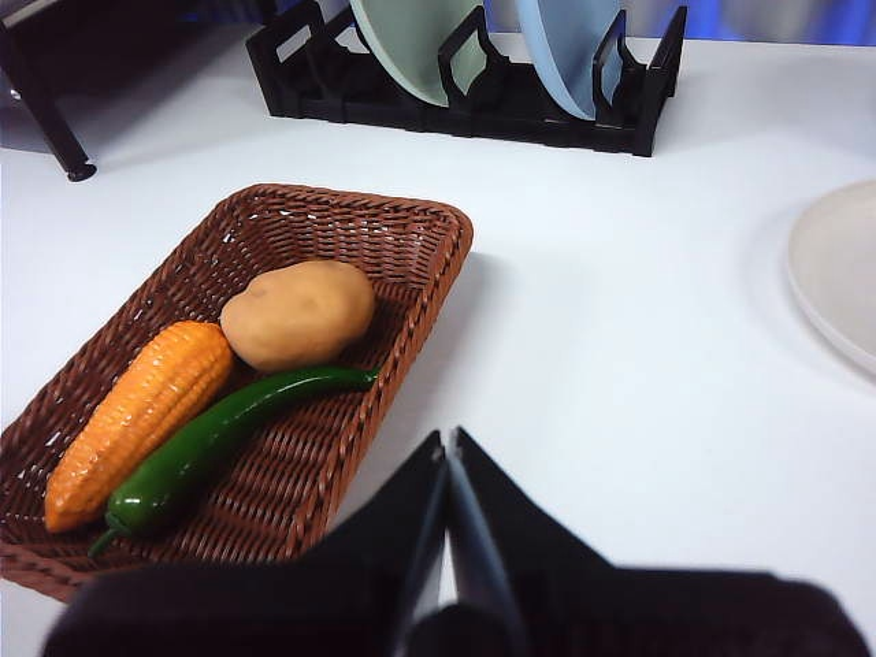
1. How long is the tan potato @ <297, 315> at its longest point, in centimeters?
9.1 centimeters
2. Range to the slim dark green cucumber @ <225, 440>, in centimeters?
33.7 centimeters
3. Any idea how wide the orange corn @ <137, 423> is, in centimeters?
3.9 centimeters
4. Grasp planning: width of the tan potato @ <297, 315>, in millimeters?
61 millimeters
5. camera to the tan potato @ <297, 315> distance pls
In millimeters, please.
355 millimeters
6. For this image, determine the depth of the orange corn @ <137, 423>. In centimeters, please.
33.2 centimeters
